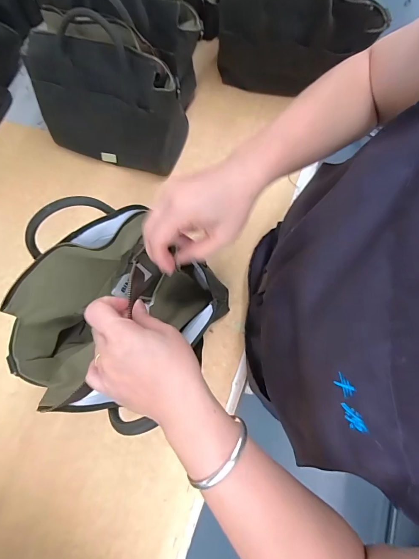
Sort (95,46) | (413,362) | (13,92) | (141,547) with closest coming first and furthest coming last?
1. (413,362)
2. (95,46)
3. (141,547)
4. (13,92)

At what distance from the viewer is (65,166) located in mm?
589

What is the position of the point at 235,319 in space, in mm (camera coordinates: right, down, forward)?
(43, 62, 530)

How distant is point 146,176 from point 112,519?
542 millimetres

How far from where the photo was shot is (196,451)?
249 mm

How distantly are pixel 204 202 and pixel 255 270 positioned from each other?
0.240 metres

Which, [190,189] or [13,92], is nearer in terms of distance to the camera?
[190,189]

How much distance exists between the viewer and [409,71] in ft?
0.882

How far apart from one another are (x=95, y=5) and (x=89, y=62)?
76 mm

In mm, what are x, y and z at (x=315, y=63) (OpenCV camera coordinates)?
(180, -367, 498)

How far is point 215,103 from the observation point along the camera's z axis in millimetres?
614

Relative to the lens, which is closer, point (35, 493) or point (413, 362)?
point (413, 362)

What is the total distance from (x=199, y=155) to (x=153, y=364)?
452 millimetres

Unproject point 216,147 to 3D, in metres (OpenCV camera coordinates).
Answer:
(0.014, -0.262, 0.591)

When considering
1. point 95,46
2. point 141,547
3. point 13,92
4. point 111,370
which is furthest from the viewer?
point 13,92

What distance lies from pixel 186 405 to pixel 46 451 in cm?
38.5

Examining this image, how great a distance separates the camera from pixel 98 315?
0.270m

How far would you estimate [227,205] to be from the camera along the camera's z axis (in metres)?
0.272

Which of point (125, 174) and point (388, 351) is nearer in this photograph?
point (388, 351)

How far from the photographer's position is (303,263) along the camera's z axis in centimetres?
28.2

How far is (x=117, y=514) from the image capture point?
0.492m

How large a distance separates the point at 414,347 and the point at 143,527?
1.602 ft

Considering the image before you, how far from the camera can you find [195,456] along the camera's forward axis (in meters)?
0.249
